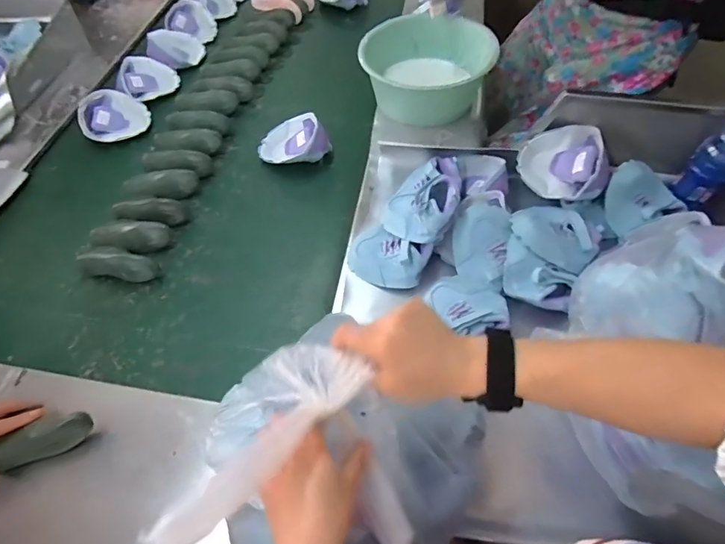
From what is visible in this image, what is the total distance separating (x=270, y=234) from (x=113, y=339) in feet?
1.145

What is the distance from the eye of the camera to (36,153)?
1.044 meters

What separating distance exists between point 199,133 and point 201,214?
8.71 inches

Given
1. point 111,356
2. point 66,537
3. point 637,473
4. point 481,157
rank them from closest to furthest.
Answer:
point 637,473, point 66,537, point 111,356, point 481,157

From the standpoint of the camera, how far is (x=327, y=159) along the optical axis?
101.7 cm

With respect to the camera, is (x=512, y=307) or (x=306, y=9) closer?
(x=512, y=307)

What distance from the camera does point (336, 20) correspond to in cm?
138.8

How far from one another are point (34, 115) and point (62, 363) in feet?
2.405

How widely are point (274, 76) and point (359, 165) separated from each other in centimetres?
45.6

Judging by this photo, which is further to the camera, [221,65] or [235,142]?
[221,65]

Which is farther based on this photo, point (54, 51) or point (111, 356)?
point (54, 51)

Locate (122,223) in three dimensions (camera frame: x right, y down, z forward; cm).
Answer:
(-48.9, -9.9, 87.9)

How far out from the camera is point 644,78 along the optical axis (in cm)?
88.0

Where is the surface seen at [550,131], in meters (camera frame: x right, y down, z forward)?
(0.352, -0.263, 0.812)

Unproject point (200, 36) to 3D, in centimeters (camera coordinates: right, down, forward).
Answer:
(-48.9, -70.6, 129.9)

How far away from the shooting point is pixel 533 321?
707 mm

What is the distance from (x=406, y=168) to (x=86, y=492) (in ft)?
2.577

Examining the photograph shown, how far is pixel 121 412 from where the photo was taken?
0.685 meters

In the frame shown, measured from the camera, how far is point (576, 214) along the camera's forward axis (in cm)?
76.4

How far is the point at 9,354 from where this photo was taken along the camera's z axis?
2.493 ft

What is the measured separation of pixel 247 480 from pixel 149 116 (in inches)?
38.57

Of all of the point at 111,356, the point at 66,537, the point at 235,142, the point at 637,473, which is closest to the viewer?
the point at 637,473

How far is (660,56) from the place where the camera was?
0.851 m
